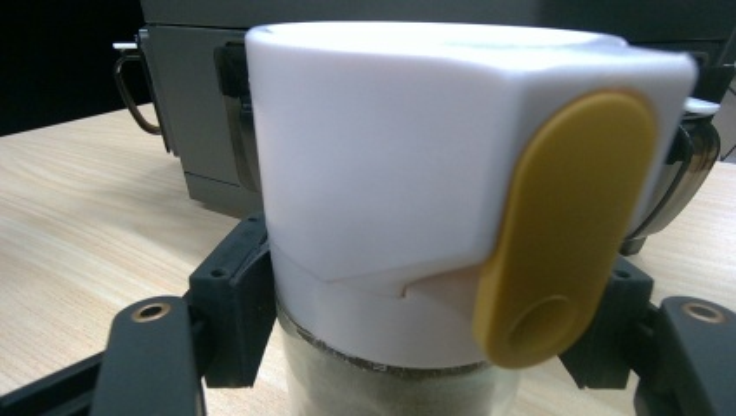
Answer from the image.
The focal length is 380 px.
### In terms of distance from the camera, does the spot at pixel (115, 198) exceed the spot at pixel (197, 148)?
yep

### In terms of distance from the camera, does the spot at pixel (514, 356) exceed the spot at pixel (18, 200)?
nope

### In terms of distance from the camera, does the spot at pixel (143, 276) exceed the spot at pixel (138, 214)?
nope

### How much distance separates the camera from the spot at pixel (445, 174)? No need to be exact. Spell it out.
five centimetres

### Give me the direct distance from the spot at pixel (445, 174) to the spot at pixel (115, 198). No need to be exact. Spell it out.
thirty-five centimetres

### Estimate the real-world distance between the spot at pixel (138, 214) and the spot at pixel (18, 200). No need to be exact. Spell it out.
eleven centimetres

